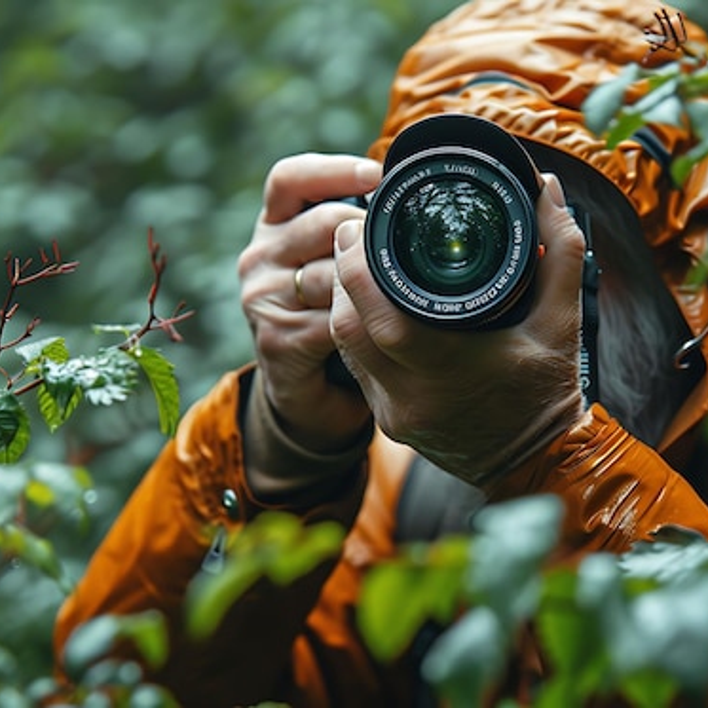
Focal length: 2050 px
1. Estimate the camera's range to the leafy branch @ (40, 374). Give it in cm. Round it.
About 75 centimeters from the camera.
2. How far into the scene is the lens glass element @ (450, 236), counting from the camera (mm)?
Looks like 821 millimeters.
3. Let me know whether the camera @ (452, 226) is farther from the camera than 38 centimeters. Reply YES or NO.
YES.
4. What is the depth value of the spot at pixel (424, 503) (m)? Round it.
Roughly 1.00 meters from the viewpoint.
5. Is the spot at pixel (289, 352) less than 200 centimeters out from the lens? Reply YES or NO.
YES.
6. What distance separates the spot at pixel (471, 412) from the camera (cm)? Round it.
That's 83 centimeters.
